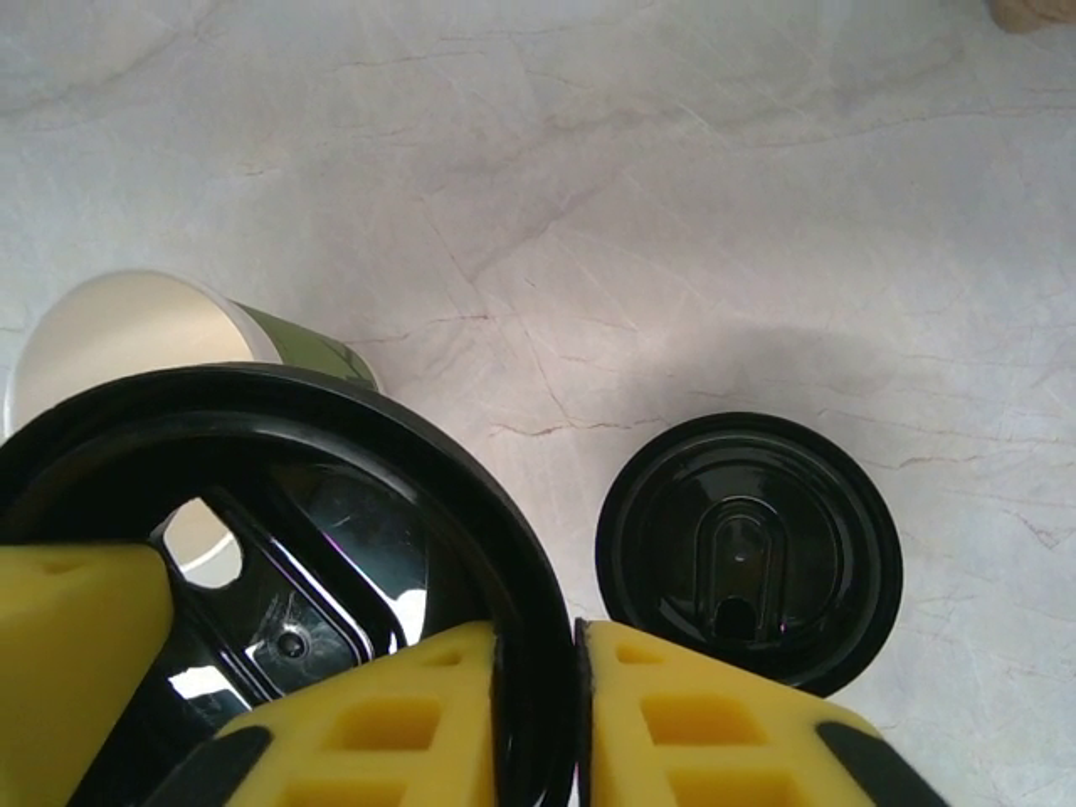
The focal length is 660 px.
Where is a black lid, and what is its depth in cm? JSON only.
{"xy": [748, 547], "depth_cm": 21.7}
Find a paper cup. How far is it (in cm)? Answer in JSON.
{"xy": [125, 323], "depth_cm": 19.9}
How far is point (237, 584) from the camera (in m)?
0.108
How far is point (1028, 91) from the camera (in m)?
0.235
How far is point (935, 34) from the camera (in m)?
0.240
